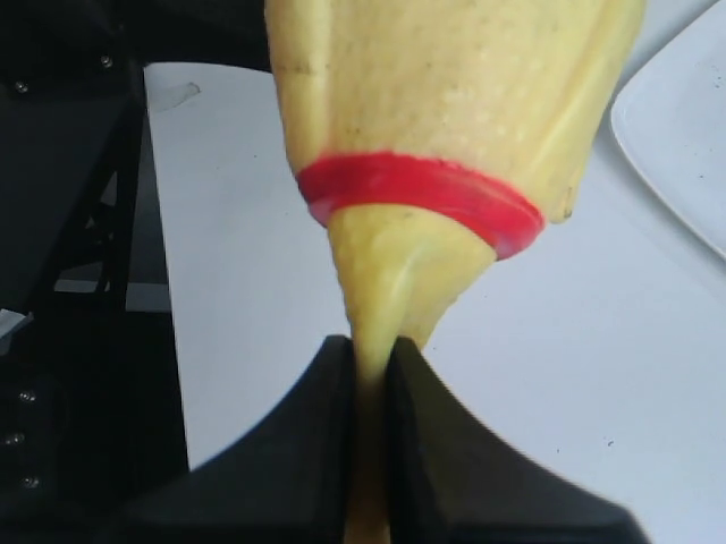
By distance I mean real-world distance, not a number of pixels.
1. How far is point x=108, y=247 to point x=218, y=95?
About 20.3 cm.
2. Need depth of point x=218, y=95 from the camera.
About 43.7 cm.
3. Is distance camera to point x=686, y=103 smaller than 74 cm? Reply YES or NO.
YES.
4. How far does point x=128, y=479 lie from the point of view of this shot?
About 37.8 cm.
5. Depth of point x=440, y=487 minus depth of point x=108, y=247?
About -47.7 cm.
